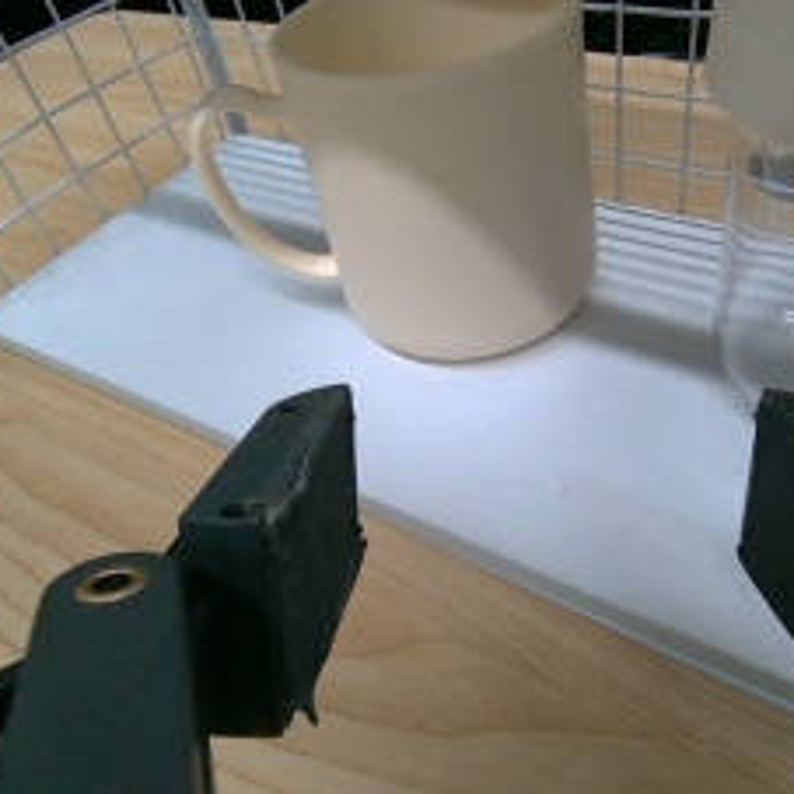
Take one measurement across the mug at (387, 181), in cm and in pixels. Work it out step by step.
Real span: about 11.5 cm
Opposite edges: (204, 181), (589, 181)
Span in the image = 589 - 204 = 385 px
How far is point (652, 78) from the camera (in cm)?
38.8
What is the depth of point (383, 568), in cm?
21.2
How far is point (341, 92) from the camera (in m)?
0.179
